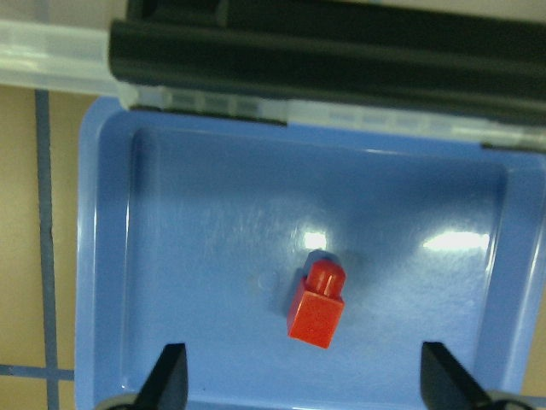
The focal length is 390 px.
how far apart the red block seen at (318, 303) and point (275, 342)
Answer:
63 mm
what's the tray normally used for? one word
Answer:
Holding
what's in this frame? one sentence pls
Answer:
A small red block with a rounded peg-like end lies in a shallow blue tray, with black gripper fingertips at the bottom edge and a black and translucent object across the top.
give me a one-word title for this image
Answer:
Gripper
